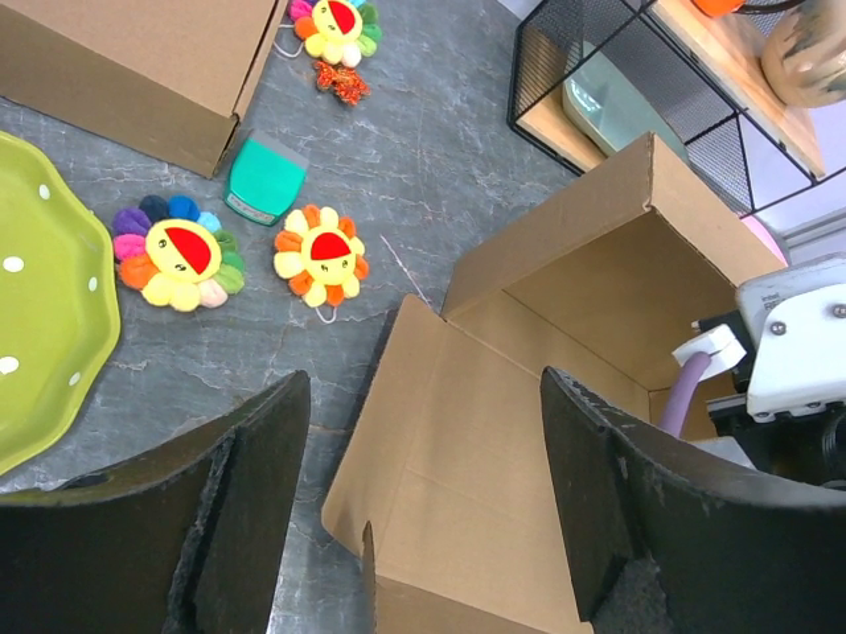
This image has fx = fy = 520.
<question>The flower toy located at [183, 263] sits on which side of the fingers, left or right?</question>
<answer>left</answer>
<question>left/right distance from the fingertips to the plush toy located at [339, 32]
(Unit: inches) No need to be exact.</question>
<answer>3 inches left</answer>
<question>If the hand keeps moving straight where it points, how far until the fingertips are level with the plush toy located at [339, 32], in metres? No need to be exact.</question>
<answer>0.35 metres</answer>
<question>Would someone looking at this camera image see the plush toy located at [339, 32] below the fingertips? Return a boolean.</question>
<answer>false</answer>
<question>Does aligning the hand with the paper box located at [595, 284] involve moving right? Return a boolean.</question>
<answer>true</answer>
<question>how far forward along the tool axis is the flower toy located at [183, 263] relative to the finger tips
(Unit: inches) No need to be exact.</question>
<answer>5 inches</answer>
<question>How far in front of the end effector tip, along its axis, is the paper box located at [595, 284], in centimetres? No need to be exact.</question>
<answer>20 centimetres</answer>
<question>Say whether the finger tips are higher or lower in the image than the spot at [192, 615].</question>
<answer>higher</answer>
